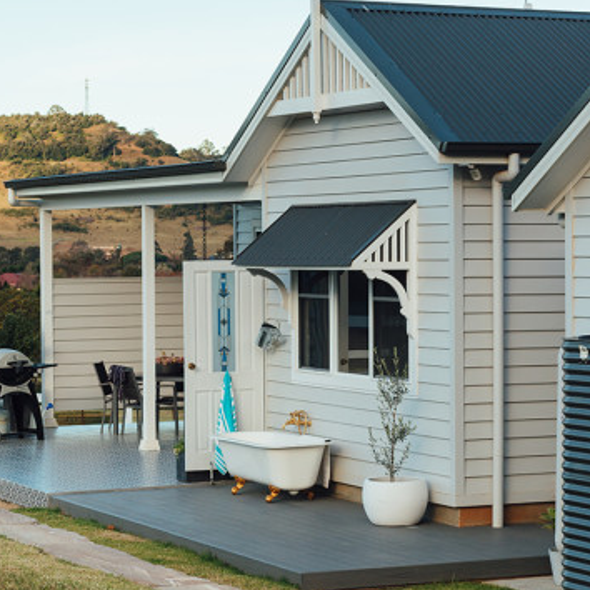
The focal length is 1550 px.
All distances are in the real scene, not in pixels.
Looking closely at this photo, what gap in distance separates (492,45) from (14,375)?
7.19m

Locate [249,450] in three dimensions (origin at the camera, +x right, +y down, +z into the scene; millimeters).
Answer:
(-392, 1329, 13240)

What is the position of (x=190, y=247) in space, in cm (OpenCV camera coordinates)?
(-311, -142, 4677)

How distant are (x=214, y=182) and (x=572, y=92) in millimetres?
4077

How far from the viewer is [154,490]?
1387cm

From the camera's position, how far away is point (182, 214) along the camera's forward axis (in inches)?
2270

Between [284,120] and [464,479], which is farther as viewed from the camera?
[284,120]

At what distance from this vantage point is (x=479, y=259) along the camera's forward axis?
38.6 ft

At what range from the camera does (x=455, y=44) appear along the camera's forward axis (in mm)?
13042

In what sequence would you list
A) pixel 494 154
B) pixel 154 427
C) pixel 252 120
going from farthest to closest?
pixel 154 427
pixel 252 120
pixel 494 154

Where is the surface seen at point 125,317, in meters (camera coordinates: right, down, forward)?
(-2.20, 0.29, 20.32)

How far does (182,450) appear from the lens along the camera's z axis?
14842 mm

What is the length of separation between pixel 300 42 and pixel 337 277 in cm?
200

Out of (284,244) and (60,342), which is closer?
(284,244)

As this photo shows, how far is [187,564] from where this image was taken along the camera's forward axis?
1075cm

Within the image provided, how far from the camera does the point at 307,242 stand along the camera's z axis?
13.0 meters

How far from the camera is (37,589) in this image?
27.4ft

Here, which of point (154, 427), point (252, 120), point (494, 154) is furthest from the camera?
point (154, 427)

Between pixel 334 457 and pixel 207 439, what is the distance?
141 cm

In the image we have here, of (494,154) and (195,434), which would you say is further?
(195,434)

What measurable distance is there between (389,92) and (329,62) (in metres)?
1.14

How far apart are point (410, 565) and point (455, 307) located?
7.43 feet

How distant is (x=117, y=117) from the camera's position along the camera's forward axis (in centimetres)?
6940
